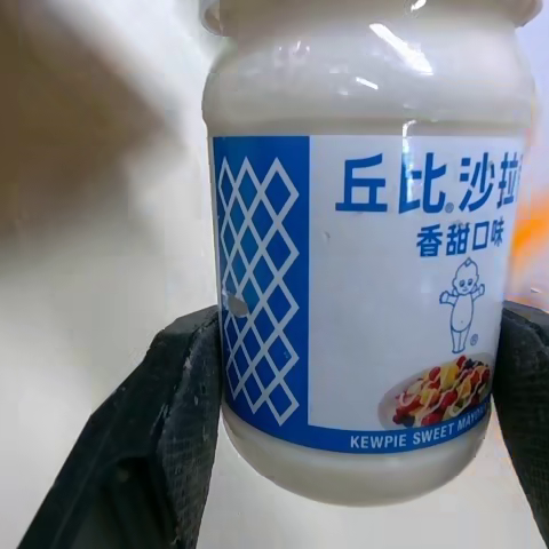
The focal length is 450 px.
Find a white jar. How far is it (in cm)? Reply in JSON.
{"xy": [368, 120], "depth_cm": 6.4}
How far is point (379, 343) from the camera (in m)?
0.071
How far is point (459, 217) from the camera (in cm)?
6.9
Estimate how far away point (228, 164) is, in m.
0.074
